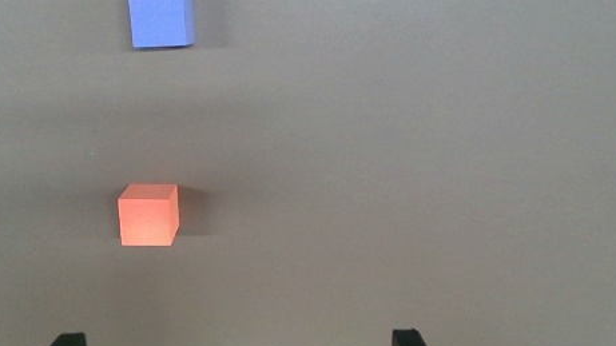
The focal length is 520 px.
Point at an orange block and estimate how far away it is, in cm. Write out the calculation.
Location: (147, 209)
Endpoints: (148, 185), (148, 245)
Size in the image = 245 - 185 = 60 px
Actual size ≈ 7.7 cm
Distance = focal length × actual size / size in the image = 520 × 7.7 / 60 = 66.7 cm
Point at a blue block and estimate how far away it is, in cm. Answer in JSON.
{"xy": [162, 12], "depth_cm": 56.7}
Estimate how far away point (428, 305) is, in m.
0.722
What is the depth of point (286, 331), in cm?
73.6
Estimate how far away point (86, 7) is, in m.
0.623
